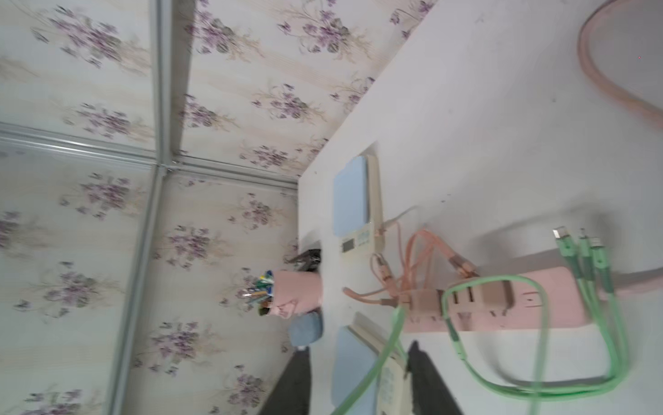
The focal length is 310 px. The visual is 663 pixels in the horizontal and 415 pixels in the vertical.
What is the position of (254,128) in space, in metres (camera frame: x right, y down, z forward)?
(-0.195, -0.193, 0.801)

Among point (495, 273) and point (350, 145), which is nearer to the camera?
point (495, 273)

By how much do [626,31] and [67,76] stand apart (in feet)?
2.896

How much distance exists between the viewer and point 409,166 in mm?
477

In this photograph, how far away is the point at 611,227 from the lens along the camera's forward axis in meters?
0.229

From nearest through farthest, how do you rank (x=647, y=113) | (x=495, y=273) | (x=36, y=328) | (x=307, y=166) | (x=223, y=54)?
(x=647, y=113) < (x=495, y=273) < (x=223, y=54) < (x=36, y=328) < (x=307, y=166)

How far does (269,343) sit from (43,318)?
1.579 feet

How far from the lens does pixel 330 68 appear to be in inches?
24.95

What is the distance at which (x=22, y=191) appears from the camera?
29.25 inches

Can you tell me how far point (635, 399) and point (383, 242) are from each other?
34.4cm

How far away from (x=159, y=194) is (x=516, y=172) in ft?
2.743

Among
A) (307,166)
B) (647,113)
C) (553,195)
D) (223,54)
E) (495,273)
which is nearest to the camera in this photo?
(647,113)

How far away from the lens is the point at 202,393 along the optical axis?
77.4 centimetres

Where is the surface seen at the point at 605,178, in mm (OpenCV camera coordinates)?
(229, -23, 236)

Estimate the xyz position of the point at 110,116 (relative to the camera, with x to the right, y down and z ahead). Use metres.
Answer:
(-0.506, -0.199, 0.742)

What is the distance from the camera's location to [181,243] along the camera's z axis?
2.795ft

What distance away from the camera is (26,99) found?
2.270ft

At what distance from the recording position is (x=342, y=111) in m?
0.747

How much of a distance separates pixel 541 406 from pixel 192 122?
816 millimetres

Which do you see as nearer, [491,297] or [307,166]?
[491,297]

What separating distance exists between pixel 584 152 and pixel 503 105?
10.6 centimetres

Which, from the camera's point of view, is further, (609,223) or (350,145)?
(350,145)

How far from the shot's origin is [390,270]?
49.4 centimetres
